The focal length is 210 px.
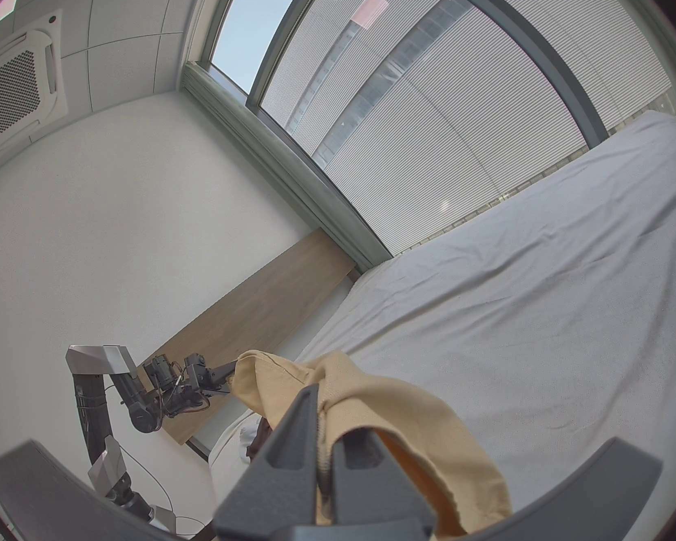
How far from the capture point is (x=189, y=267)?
1.006 metres

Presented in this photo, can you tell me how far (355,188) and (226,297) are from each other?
106.4cm

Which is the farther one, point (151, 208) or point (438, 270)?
point (151, 208)

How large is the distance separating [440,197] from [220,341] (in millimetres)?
1401

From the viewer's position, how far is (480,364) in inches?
12.82

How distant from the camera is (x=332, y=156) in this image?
1343 millimetres

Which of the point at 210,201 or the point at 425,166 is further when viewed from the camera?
the point at 210,201

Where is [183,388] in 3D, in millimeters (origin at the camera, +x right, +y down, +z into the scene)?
(-341, 262, 357)

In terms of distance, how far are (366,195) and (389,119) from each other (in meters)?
0.497

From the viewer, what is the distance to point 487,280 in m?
0.504

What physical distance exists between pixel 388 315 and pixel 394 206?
0.810 metres

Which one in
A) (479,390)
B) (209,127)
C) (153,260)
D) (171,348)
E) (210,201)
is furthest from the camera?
(209,127)

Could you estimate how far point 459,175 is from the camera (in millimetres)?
998

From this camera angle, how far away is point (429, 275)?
788mm

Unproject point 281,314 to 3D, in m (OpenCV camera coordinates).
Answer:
(-0.313, 0.247, 1.136)

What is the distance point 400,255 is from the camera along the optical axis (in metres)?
1.295

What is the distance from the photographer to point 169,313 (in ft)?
2.813

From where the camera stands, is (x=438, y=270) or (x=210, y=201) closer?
(x=438, y=270)

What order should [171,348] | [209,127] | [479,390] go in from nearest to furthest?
1. [479,390]
2. [171,348]
3. [209,127]

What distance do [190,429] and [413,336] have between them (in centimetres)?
100.2

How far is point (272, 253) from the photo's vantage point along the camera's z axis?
133.9cm

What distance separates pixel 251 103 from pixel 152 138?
2.720ft

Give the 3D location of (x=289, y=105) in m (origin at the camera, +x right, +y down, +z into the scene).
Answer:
(-0.332, -1.197, 1.272)
